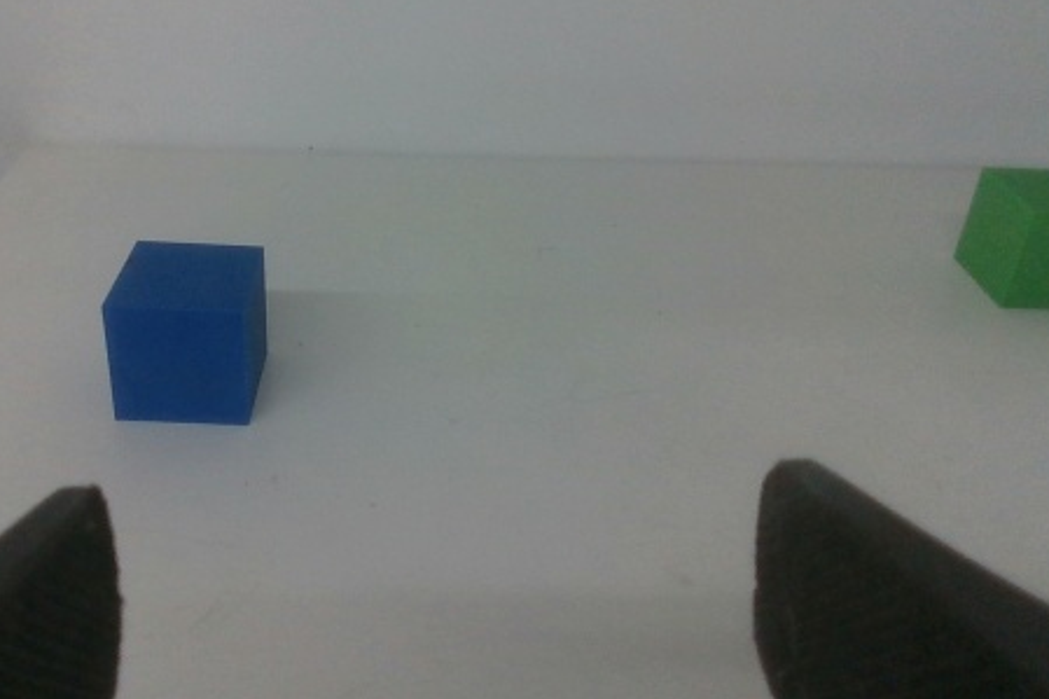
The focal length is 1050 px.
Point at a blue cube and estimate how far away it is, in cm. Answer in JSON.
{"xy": [185, 302], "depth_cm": 38.4}
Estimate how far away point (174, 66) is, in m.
0.626
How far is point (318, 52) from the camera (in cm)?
62.1
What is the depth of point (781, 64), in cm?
62.2
